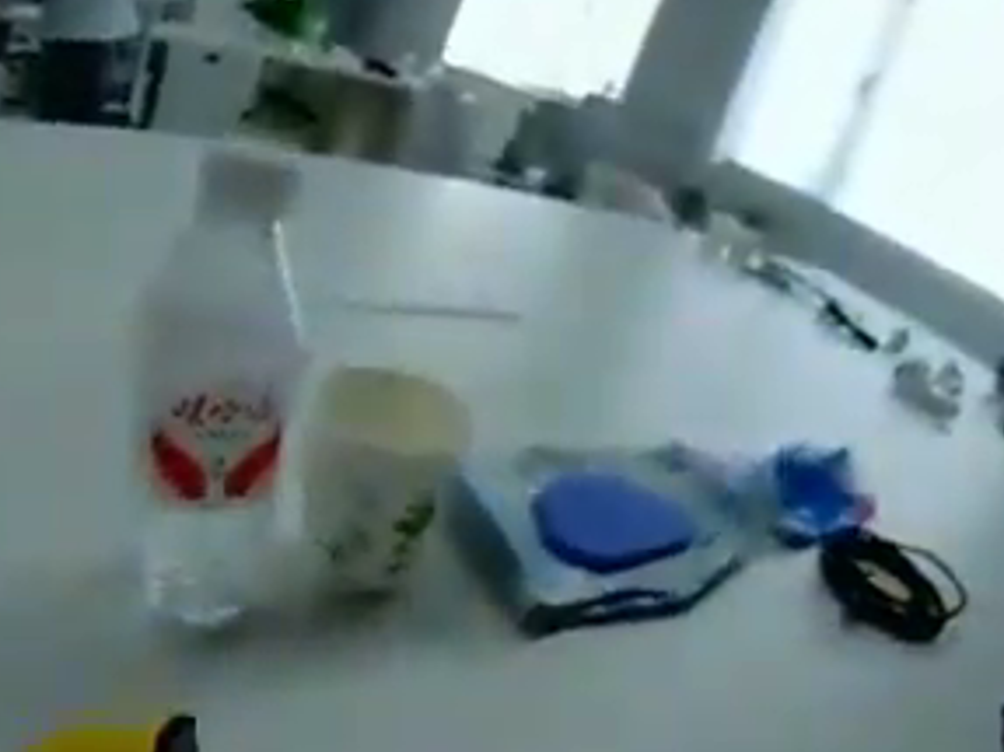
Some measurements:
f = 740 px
Q: Suppose this photo were printed on window glass so it reads correctly from indoors. Seen from outdoors, is the bottle seen at <218, 355> to the right or left of the paper cup?
A: Right
Q: Does nudging the paper cup on its right side, as the camera sees it, move it closer or farther, relative to the bottle seen at <218, 355>?
A: Closer
